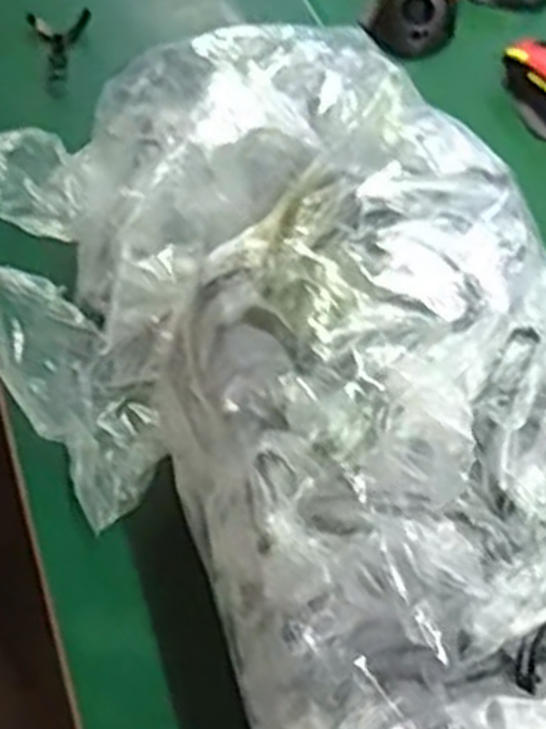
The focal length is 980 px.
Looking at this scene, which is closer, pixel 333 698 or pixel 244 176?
pixel 333 698

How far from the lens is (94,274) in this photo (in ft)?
1.878

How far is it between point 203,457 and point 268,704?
0.114 meters

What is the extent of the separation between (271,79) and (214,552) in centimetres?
28.4

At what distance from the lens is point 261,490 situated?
15.94 inches

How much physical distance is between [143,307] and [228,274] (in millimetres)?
130

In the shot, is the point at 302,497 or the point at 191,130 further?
the point at 191,130

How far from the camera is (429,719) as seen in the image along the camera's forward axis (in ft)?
1.192

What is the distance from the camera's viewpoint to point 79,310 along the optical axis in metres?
0.566

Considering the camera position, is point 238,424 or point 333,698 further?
point 238,424

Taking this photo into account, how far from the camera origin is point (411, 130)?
1.500ft

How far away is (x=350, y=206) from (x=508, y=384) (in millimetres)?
106

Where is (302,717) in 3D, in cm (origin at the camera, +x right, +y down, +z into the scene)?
(1.2, 14.0, 38.5)

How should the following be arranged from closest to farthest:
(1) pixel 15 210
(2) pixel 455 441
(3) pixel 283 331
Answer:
(2) pixel 455 441, (3) pixel 283 331, (1) pixel 15 210

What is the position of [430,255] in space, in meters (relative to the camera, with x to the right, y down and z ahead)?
(0.069, -0.048, 0.427)

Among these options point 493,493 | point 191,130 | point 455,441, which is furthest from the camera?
point 191,130

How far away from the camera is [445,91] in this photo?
84.5 cm

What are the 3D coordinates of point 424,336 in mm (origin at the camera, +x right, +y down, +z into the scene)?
(64, -12, 413)

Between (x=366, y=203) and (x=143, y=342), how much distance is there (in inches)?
7.36

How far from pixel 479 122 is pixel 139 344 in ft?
1.399

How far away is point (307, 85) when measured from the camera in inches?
22.72

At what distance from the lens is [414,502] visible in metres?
0.366

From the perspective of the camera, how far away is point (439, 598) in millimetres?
367
